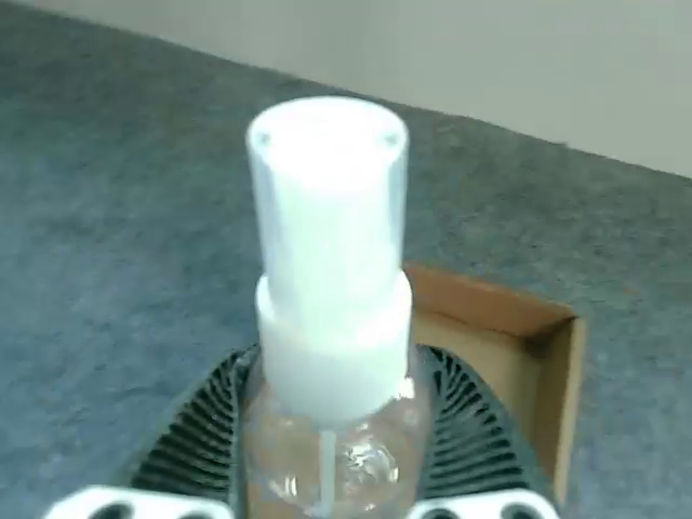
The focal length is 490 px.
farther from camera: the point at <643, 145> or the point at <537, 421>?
point at <643, 145>
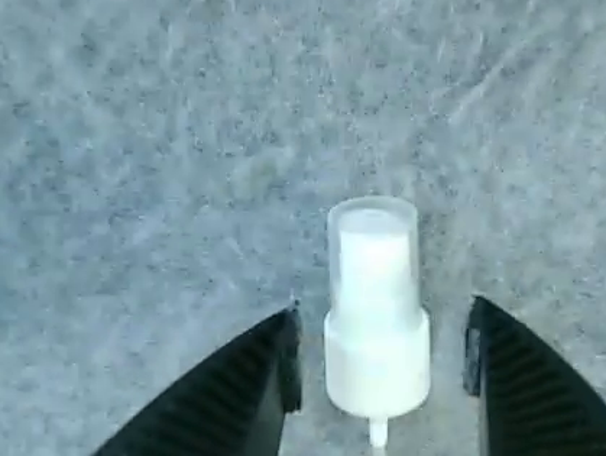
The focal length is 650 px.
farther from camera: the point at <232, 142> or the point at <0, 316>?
point at <0, 316>
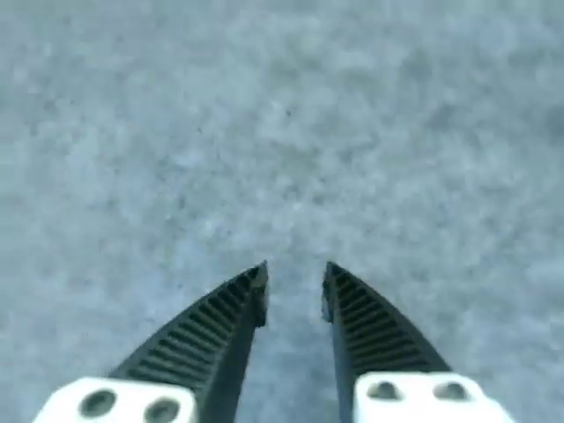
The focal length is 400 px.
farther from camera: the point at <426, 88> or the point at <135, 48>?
point at <135, 48>
